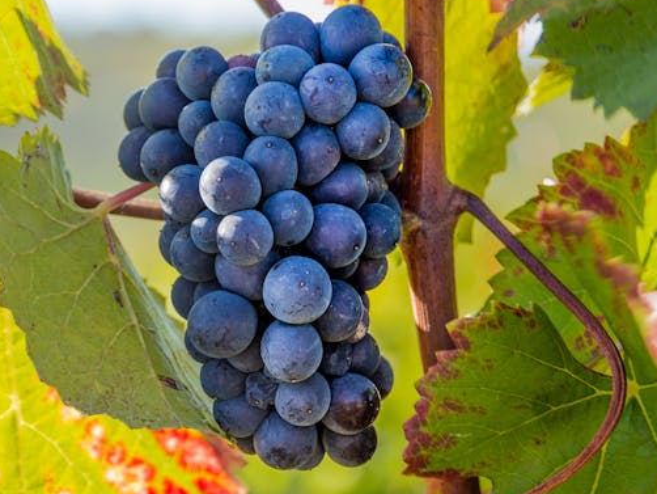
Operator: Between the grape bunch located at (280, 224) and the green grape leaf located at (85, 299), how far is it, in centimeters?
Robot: 6.2 cm
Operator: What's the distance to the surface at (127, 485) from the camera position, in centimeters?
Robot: 48.2 cm
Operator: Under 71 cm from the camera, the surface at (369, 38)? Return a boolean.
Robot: true
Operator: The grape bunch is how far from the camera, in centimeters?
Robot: 36.8 cm
